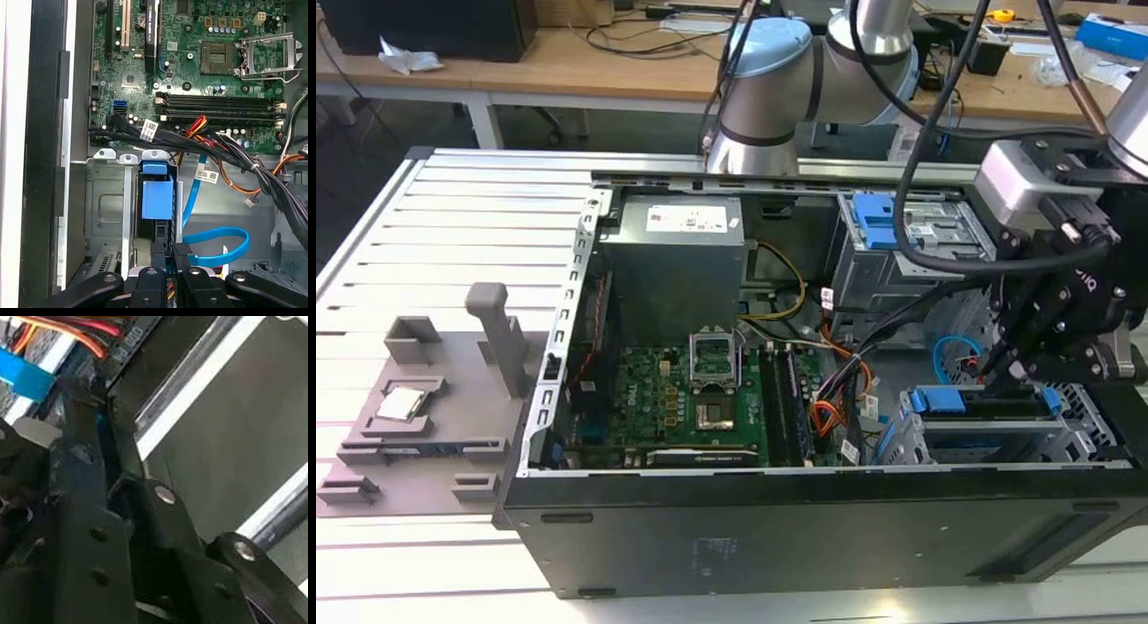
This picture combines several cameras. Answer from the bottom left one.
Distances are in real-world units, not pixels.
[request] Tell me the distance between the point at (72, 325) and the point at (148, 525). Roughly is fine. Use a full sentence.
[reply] The estimated distance from the point at (148, 525) to the point at (72, 325) is 7 centimeters.
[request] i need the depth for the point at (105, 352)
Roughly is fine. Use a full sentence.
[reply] From the lens, the point at (105, 352) is about 16 centimeters away.
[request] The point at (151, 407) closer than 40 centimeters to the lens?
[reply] Yep.
